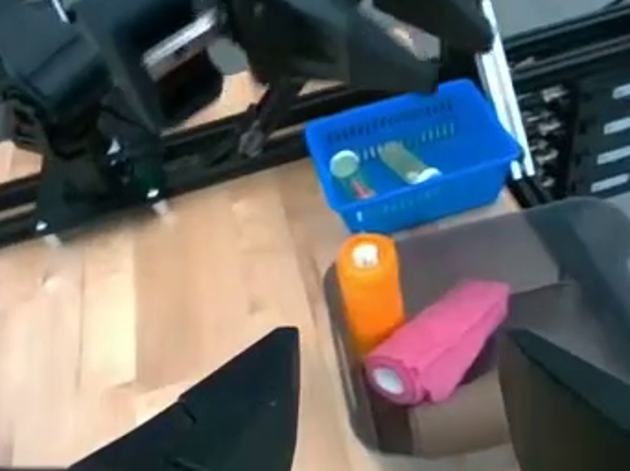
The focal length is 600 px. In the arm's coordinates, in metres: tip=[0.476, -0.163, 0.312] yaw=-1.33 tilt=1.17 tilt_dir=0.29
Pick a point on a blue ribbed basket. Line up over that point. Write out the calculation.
Blue ribbed basket: at (419, 146)
Spot straight below the gripper: below the image
Gap right in the image ≈ 0.030 m
Gap up in the image ≈ 0.363 m
Image right, in the arm's axes = (cos(yaw), sin(yaw)) = (cos(-1.33), sin(-1.33)) = (0.238, -0.971)
Image up, in the arm's axes = (-sin(yaw), cos(yaw)) = (0.971, 0.238)
Move = gap right * image right + gap up * image up = 0.030 * (0.238, -0.971) + 0.363 * (0.971, 0.238) = (0.360, 0.057) m
Target = tip + move = (0.476, -0.163) + (0.360, 0.057) = (0.836, -0.106) m
Length of the move = sqrt(0.360^2 + 0.057^2) = 0.364 m
Lined up already (within 0.02 m)? 0.364 >= 0.02, so no
